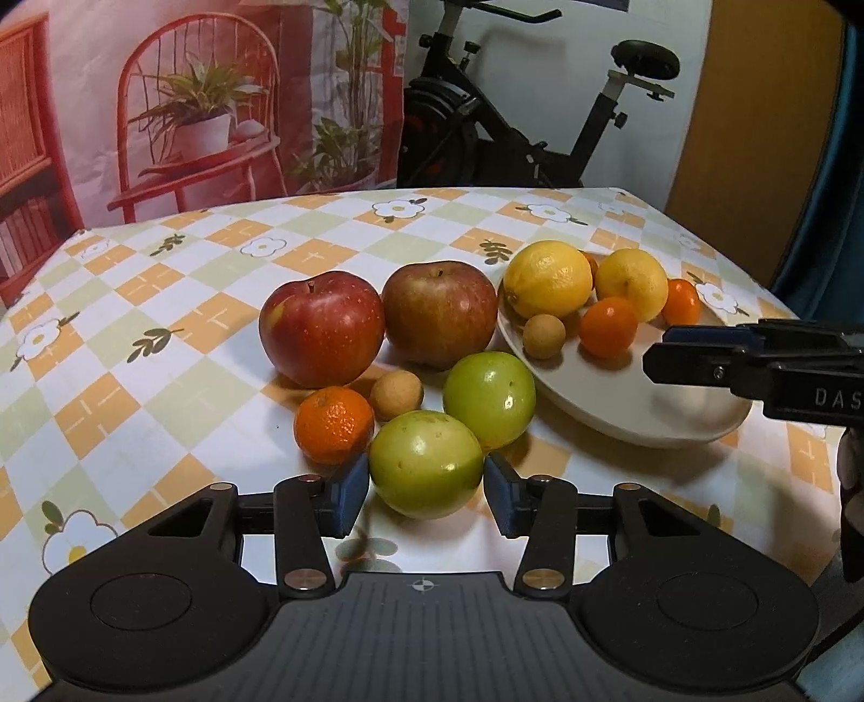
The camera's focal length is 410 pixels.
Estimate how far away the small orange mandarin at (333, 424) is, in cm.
18.5
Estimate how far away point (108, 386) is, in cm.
20.9
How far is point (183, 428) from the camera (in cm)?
19.6
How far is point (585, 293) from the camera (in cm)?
25.1
